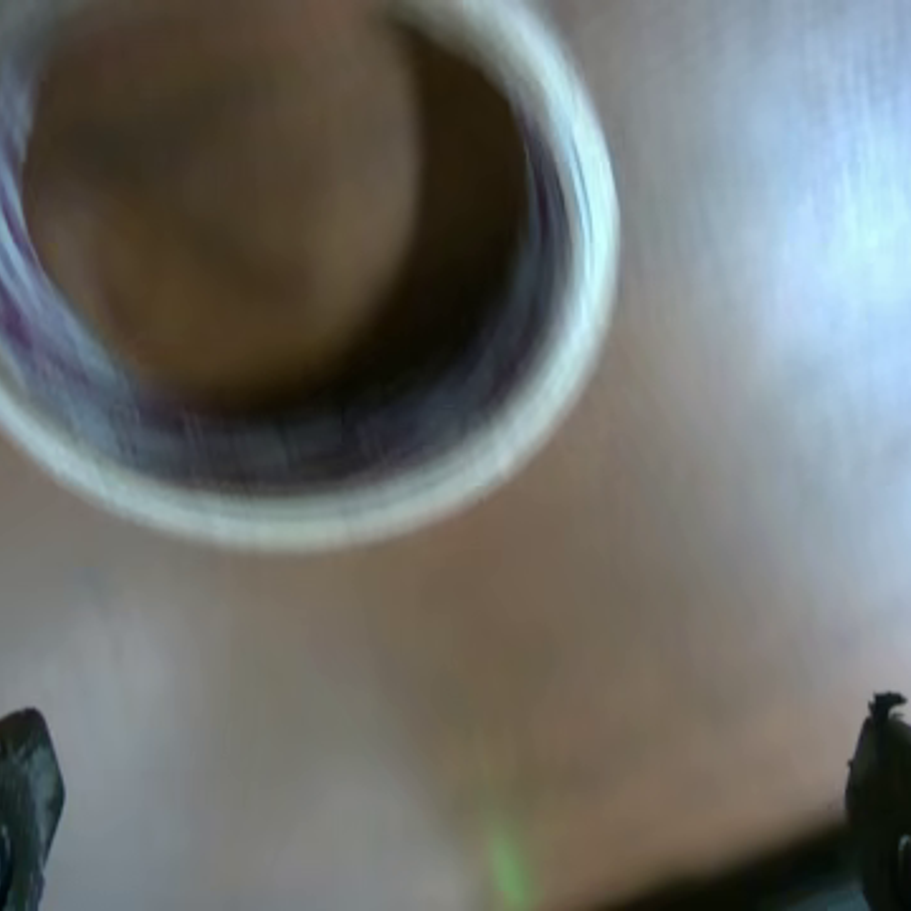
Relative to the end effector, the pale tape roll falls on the left.
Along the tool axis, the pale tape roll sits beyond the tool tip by 4.6 cm.
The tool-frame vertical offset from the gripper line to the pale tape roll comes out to 0.5 cm up.
